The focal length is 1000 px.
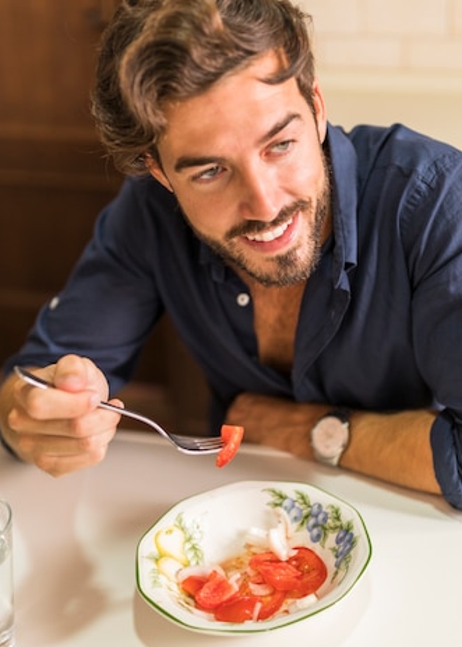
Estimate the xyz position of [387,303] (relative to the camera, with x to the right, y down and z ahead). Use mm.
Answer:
(205, -27, 1313)

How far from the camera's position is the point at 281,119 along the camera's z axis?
114cm

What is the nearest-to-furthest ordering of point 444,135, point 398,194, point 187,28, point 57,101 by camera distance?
point 187,28, point 398,194, point 444,135, point 57,101

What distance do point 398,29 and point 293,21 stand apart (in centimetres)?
128

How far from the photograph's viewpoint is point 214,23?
3.61ft

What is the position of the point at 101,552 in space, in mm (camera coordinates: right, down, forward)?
(-142, 250, 1088)

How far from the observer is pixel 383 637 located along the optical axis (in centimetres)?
93

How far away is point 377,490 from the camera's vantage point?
46.6 inches

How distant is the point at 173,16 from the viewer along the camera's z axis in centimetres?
110

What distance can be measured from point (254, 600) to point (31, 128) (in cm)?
239

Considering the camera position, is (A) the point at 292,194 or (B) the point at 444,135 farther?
(B) the point at 444,135

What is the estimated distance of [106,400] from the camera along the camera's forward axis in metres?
1.11

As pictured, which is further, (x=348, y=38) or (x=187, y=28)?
(x=348, y=38)

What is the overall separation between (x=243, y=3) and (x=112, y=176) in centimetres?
198

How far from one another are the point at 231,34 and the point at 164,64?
3.3 inches

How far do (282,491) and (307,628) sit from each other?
0.65 ft

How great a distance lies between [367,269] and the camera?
4.27ft

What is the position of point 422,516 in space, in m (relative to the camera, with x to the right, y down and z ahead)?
(0.22, 0.22, 1.13)

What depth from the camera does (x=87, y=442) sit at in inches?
42.9

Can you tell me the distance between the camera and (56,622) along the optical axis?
3.21 ft

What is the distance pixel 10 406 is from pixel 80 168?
1.88 meters

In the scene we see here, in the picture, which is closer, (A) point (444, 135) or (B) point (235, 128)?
(B) point (235, 128)

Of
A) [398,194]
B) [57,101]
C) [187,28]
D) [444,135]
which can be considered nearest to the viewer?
[187,28]
